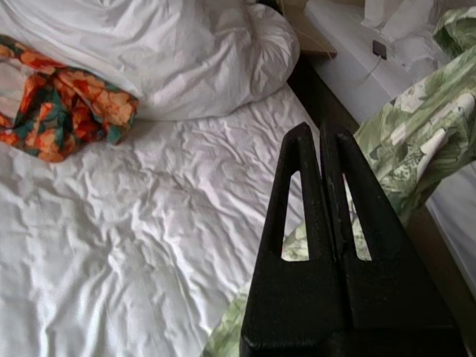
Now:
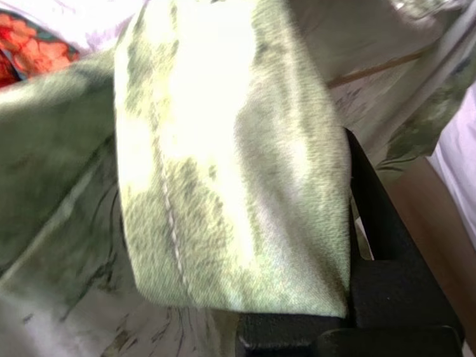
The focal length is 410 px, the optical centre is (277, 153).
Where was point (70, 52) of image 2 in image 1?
[132, 99]
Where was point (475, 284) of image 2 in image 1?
[454, 289]
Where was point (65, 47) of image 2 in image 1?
[128, 96]
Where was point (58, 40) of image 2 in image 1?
[122, 91]
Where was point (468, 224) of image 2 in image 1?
[445, 236]
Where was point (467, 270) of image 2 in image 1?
[447, 277]
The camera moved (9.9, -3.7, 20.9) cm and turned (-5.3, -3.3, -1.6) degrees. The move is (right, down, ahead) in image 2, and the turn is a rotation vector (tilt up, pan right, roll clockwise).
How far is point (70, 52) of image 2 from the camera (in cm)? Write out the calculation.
In image 1: (132, 99)
Lens distortion: small
Corrected for the turn = (132, 99) rotated by (5.3, 3.3, 1.6) degrees = (158, 57)
Shift in x = 158 - 70 = 88 px
Pixels from centre = 158 - 277 = -119 px
Depth = (focal length * move right - pixels from centre * move ahead) / shift = (410 * 9.9 - (-119) * 20.9) / 88 = (4059 - (-2487.1)) / 88 = 6546.1 / 88 = 74.4 cm
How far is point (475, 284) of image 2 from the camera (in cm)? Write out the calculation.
In image 1: (454, 289)
Lens distortion: small
Corrected for the turn = (454, 289) rotated by (5.3, 3.3, 1.6) degrees = (474, 256)
Shift in y = 256 - 284 = -28 px
Pixels from centre = 256 - 153 = 103 px
Depth = (focal length * move down - pixels from centre * move ahead) / shift = (410 * (-3.7) - 103 * 20.9) / (-28) = (-1517 - 2152.7) / (-28) = -3669.7 / (-28) = 131.1 cm
